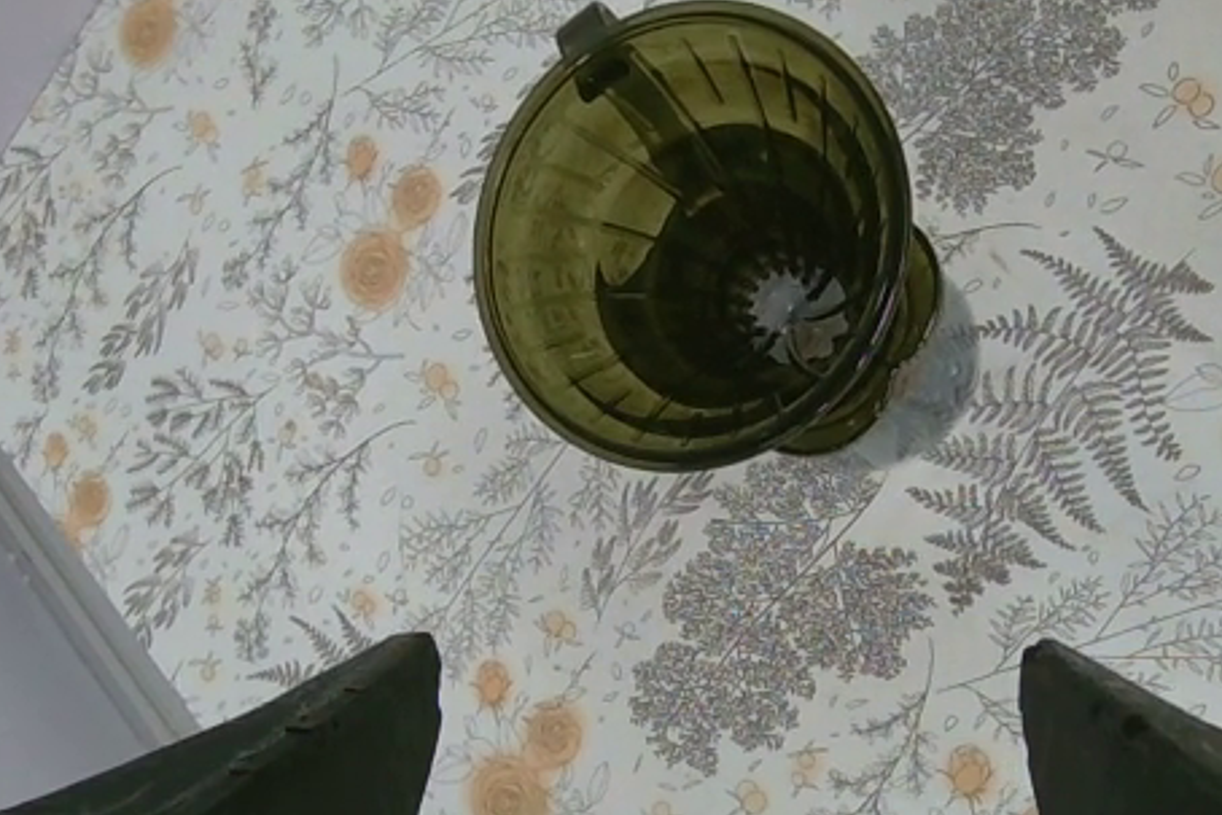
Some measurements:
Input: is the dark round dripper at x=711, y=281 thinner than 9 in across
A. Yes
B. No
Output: A
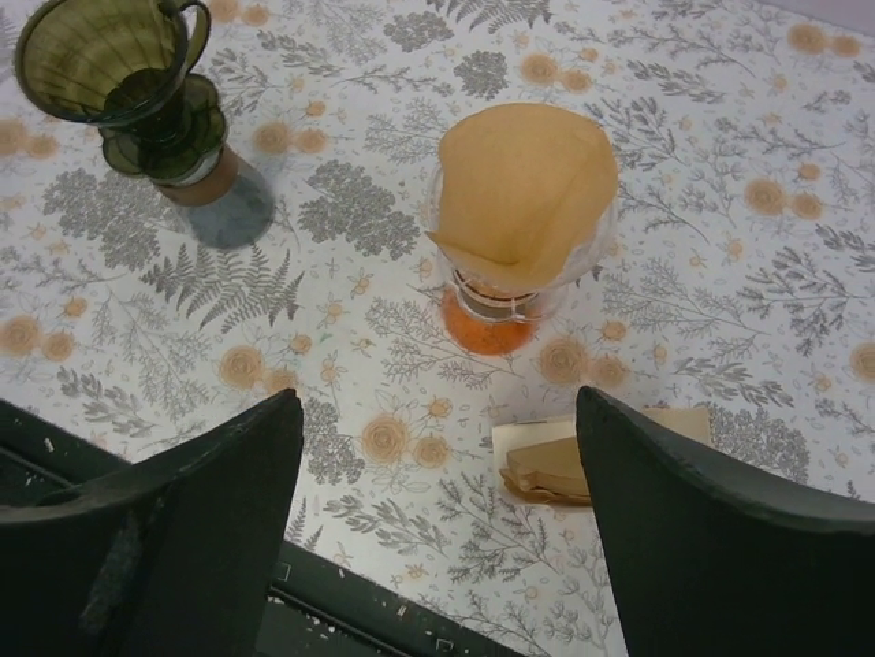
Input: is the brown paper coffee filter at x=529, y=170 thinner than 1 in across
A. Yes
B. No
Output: B
